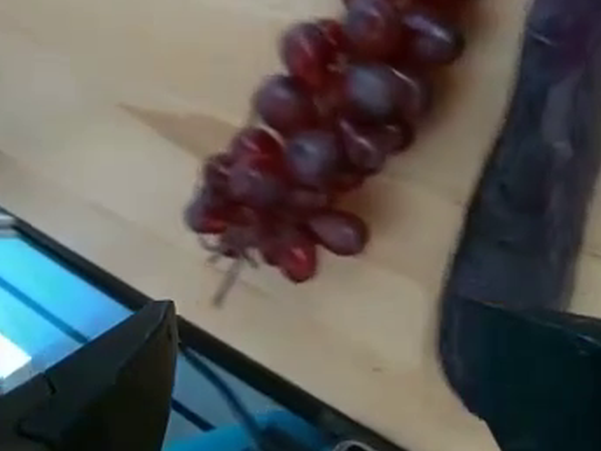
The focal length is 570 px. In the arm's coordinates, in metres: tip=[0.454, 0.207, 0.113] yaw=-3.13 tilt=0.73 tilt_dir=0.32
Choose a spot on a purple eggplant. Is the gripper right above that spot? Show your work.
Purple eggplant: pixel (525, 215)
Spot straight below the gripper: (487, 175)
Error right in the image ~ 0.013 m
Error up in the image ~ -0.008 m
Image right, in the arm's axes = (cos(yaw), sin(yaw)) = (cos(-3.13), sin(-3.13)) = (-1.000, -0.012)
Image up, in the arm's axes = (-sin(yaw), cos(yaw)) = (0.012, -1.000)
Move = error right * image right + error up * image up = 0.013 * (-1.000, -0.012) + (-0.008) * (0.012, -1.000) = (-0.013, 0.008) m
Goal = tip + move = (0.454, 0.207) + (-0.013, 0.008) = (0.441, 0.215) m
Distance to move = sqrt((-0.013)**2 + 0.008**2) = 0.015 m
Lined up (within 0.02 m)? 0.015 < 0.02, so yes
